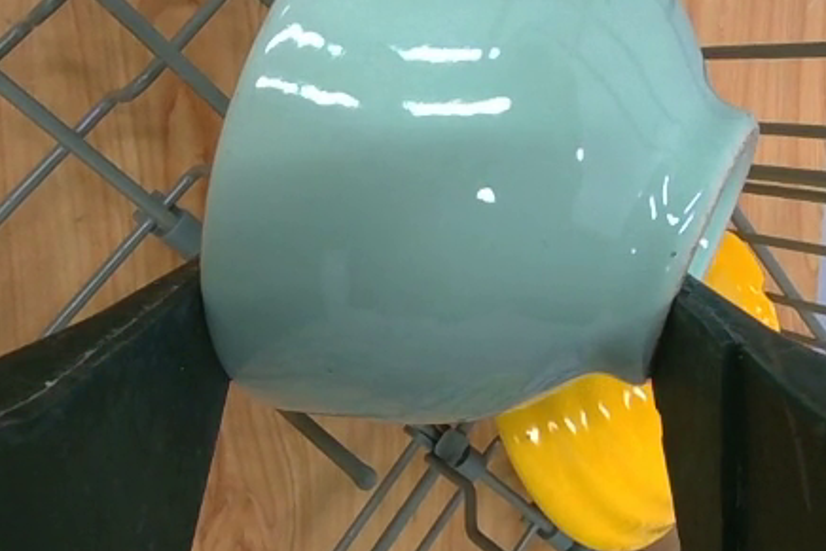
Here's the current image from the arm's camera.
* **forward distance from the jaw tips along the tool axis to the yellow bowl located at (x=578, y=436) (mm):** 7
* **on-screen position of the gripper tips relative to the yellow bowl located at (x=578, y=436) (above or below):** above
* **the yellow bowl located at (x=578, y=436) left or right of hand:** right
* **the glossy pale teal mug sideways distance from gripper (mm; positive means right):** +7
